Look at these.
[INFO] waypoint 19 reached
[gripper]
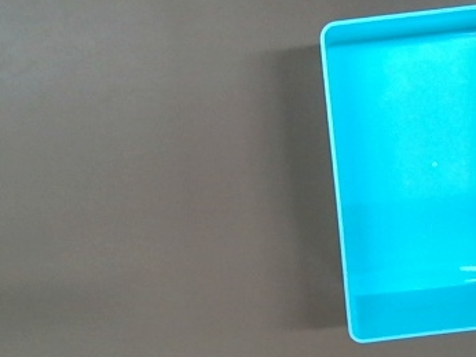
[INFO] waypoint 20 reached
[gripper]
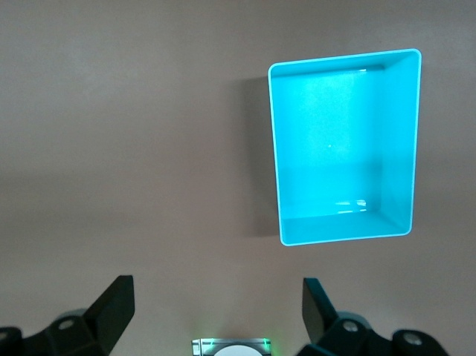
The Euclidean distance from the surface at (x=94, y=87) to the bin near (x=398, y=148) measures 59.3 centimetres.
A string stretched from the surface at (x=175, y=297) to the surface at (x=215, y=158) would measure 35.1 centimetres.
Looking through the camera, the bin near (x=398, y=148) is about 53.1 centimetres away.
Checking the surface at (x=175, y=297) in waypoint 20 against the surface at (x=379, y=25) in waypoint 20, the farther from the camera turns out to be the surface at (x=175, y=297) in waypoint 20.
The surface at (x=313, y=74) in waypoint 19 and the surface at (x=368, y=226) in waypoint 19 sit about 18.6 centimetres from each other.
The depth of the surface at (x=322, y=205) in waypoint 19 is 61.7 centimetres.
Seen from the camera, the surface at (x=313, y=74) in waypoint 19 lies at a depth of 59.4 centimetres.
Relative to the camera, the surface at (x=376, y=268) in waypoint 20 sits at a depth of 65.5 centimetres.
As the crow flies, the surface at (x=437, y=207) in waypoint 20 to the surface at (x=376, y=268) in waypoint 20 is 18.7 centimetres.
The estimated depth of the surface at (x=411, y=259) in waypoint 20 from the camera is 64.8 centimetres.
